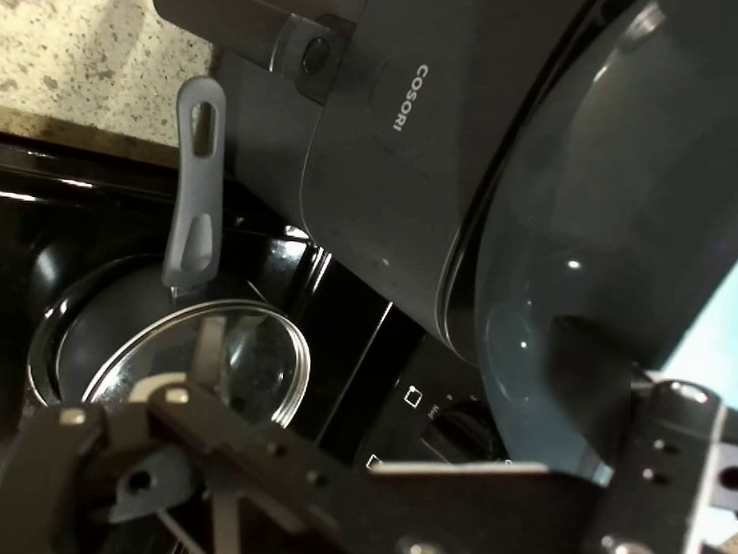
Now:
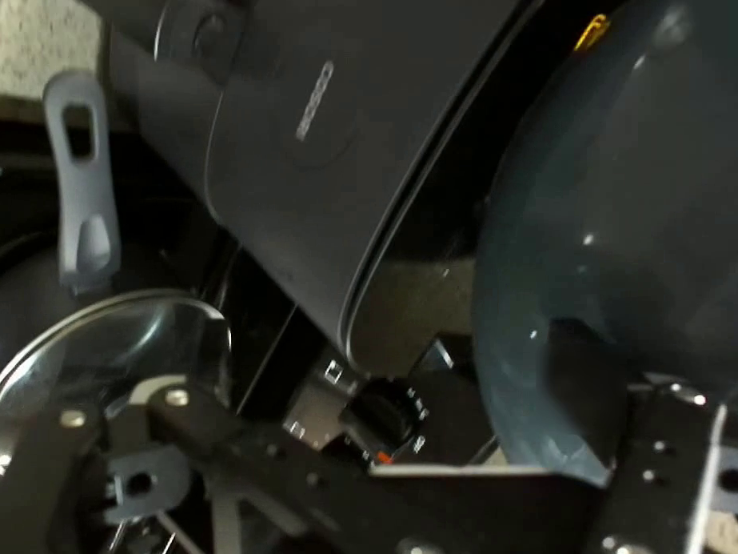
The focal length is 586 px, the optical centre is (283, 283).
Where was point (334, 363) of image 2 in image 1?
[414, 388]
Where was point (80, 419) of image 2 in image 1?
on the gripper
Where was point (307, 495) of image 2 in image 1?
on the gripper
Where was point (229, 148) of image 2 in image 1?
[325, 157]
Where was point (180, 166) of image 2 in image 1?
[273, 188]
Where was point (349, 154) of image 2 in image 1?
[443, 136]
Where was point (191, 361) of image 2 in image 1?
[268, 390]
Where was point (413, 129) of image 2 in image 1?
[505, 103]
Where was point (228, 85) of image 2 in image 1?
[326, 102]
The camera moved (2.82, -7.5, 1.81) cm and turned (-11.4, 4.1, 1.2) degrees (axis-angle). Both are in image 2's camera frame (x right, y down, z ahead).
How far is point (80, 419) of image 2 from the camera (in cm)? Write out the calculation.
Match in image 1: it moves with the camera, so can't triangulate
Estimated depth: about 10.6 cm
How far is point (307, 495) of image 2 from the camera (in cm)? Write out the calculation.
Match in image 1: it moves with the camera, so can't triangulate
Estimated depth: about 8.3 cm
